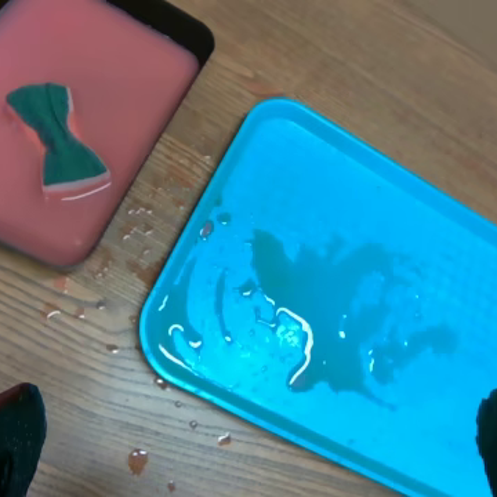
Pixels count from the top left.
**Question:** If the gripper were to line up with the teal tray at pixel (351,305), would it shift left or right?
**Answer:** right

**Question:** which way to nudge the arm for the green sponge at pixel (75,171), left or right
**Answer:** left

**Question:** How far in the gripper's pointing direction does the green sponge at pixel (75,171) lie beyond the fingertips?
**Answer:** around 0.282 metres

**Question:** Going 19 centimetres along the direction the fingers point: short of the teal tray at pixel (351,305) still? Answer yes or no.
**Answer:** yes

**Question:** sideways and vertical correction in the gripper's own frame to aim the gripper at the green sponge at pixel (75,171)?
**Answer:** 0.152 metres left; 0.031 metres down

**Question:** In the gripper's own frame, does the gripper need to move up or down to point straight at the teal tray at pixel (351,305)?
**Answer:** down

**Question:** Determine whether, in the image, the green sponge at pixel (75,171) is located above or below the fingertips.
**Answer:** above

